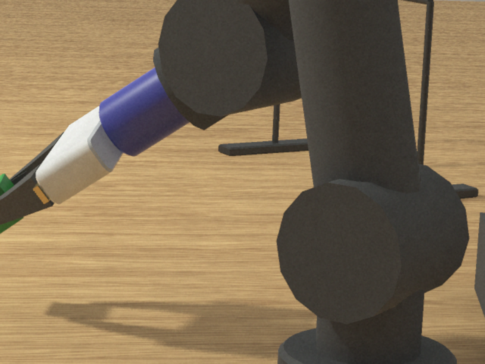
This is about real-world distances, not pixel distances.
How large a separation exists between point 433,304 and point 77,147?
38.5 centimetres

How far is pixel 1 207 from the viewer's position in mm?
1412

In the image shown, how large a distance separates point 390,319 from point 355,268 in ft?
0.182

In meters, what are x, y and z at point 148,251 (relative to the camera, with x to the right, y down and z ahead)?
(-0.095, 0.070, 1.684)

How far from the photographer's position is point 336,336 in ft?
4.067

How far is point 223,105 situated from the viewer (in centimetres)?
132.2

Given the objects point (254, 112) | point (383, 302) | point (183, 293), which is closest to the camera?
point (383, 302)

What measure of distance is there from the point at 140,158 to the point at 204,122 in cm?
79.5

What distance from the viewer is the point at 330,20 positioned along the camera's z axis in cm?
120.3

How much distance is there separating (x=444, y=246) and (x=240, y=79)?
211mm

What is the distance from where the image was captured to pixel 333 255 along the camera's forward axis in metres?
1.210

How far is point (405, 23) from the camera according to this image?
3.903 metres

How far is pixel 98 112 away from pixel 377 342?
32.9 cm

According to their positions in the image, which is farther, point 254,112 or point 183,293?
point 254,112

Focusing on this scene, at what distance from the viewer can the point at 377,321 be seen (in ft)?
4.024

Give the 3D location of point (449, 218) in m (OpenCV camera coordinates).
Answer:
(0.155, 0.027, 1.248)

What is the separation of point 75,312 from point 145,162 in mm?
687

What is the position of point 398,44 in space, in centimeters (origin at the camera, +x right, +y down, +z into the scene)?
(11.5, -10.1, 122.2)

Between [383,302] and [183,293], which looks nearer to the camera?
[383,302]

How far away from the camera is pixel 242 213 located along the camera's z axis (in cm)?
187.2

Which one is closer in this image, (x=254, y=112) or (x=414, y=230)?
(x=414, y=230)

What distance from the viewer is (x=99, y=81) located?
280.4 cm

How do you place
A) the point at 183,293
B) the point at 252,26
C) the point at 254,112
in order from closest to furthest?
the point at 252,26 → the point at 183,293 → the point at 254,112
